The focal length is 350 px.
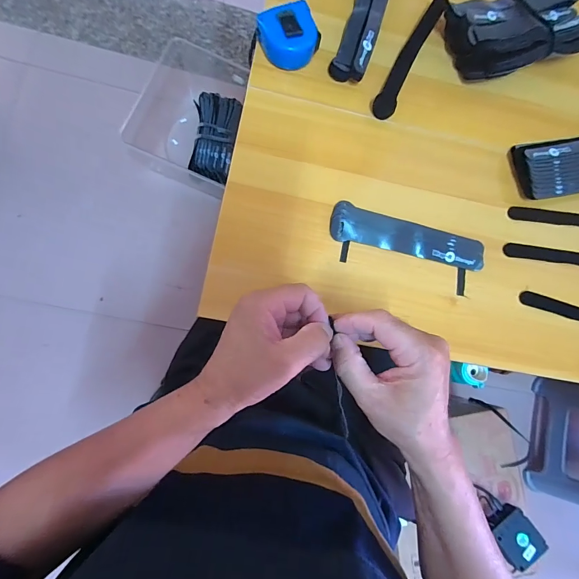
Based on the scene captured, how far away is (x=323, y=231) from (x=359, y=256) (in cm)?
5.4

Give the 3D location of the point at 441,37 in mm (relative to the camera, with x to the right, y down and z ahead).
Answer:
(214, -352, 485)

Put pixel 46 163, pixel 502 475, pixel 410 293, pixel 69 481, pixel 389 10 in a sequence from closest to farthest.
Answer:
pixel 69 481 → pixel 410 293 → pixel 389 10 → pixel 502 475 → pixel 46 163

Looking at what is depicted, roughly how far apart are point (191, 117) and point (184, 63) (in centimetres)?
13.1

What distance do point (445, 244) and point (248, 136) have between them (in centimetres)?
28.5

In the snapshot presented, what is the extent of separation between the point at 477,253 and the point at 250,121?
0.33 metres

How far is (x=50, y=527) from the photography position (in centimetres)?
25.6

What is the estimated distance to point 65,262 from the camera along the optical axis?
92.2 cm

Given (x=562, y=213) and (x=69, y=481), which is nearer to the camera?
(x=69, y=481)

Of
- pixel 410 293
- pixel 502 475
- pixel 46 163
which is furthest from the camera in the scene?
pixel 46 163

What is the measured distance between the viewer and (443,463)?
0.26m

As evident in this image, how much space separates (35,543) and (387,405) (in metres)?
0.28

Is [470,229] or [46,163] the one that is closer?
[470,229]

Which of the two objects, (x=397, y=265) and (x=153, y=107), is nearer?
(x=397, y=265)

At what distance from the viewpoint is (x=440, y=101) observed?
46.6cm

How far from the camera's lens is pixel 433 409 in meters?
0.26

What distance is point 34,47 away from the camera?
38.21 inches

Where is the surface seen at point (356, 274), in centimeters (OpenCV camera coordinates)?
(8.3, -1.9, 42.4)

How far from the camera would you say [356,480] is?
15.42 inches

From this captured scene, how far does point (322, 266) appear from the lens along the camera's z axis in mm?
424

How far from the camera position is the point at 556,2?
1.539 feet

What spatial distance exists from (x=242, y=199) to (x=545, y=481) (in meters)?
1.02

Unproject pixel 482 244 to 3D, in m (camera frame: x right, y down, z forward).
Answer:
(0.252, -0.058, 0.441)
